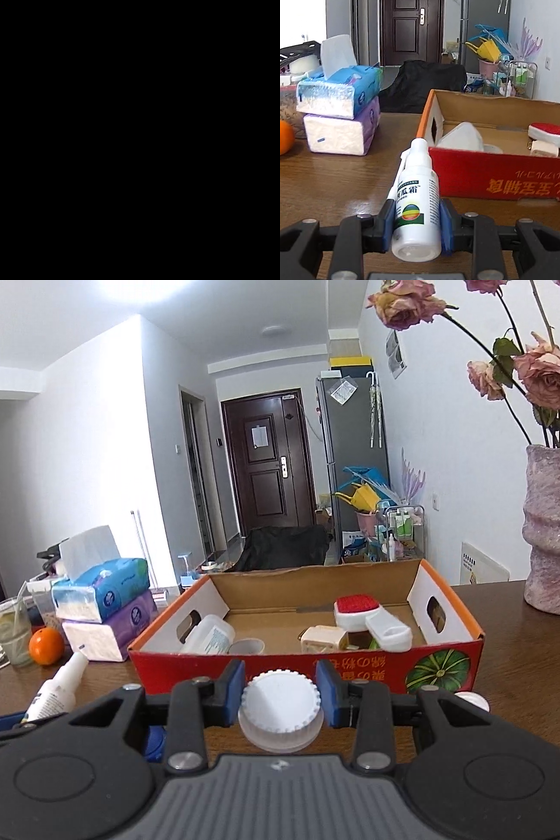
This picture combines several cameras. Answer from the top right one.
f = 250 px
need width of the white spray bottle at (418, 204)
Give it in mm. 26 millimeters
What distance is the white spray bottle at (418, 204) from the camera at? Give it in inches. 5 inches
